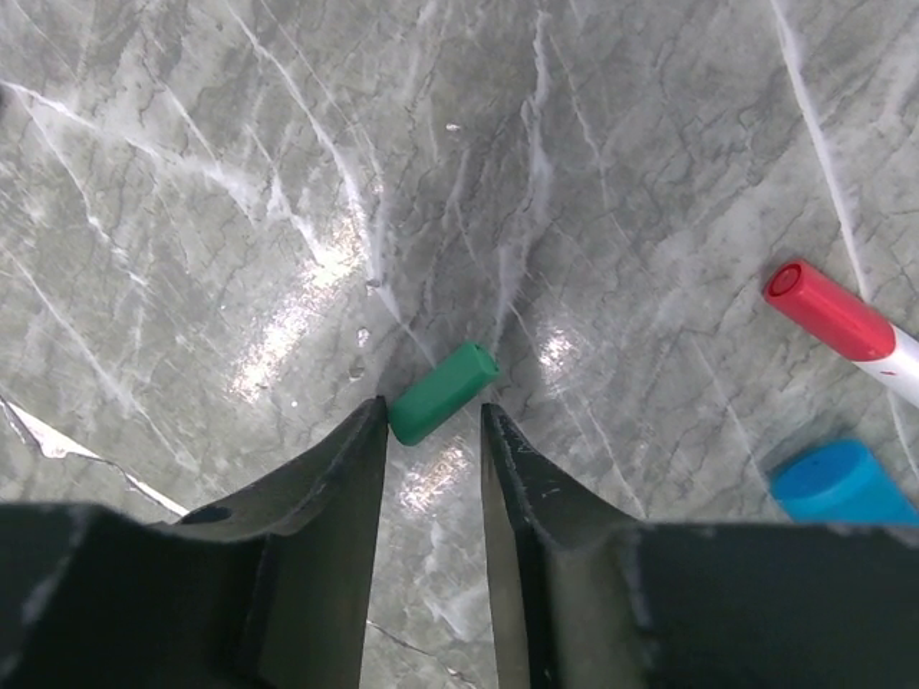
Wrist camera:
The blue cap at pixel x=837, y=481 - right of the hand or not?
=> Yes
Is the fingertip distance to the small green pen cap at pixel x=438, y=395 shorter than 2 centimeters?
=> Yes
